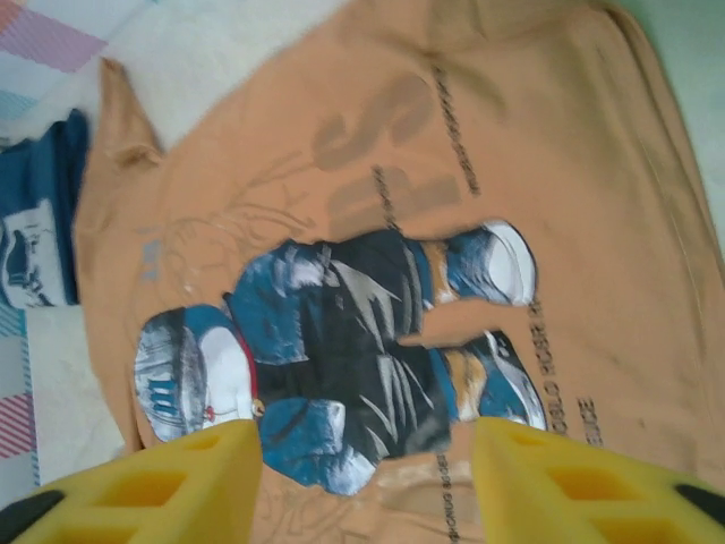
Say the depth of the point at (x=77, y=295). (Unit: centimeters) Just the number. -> 50.2
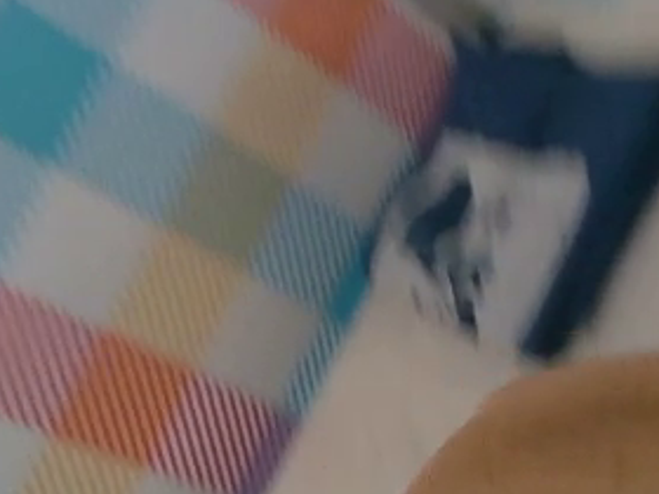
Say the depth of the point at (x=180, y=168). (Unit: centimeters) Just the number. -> 70.5
